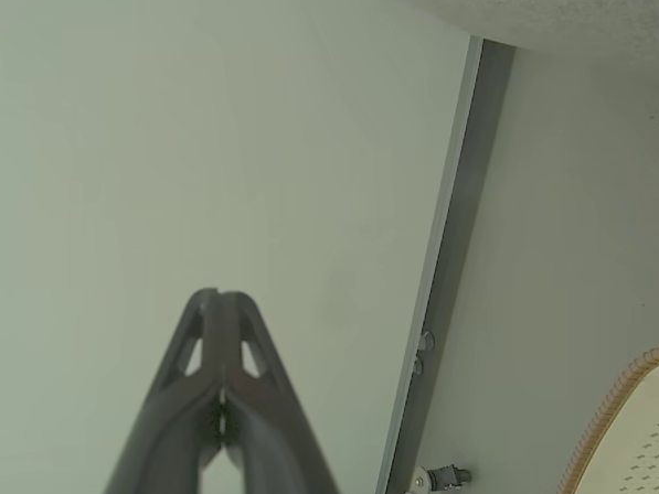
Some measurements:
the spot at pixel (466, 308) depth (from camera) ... 94.4 centimeters
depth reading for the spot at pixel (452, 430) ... 98.2 centimeters
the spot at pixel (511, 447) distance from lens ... 83.1 centimeters
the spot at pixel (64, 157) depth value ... 68.0 centimeters
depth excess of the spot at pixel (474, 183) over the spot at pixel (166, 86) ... 21.2 centimeters
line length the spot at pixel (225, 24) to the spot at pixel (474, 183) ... 44.9 centimeters
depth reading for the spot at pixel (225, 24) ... 67.9 centimeters
